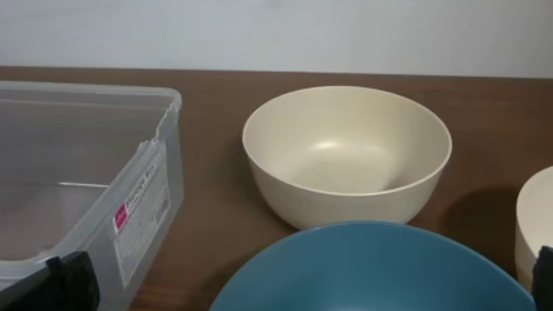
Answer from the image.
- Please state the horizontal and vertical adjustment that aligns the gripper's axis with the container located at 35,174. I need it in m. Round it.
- left 0.25 m, down 0.14 m
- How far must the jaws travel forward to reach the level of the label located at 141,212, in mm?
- 163 mm
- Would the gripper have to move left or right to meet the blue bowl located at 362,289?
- right
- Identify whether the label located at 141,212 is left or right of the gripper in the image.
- left
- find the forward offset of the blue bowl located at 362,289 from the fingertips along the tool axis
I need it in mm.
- 124 mm
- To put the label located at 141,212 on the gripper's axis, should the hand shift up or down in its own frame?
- down
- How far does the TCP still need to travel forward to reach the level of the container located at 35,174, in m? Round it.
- 0.27 m
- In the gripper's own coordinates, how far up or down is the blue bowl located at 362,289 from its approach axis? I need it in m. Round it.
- down 0.13 m
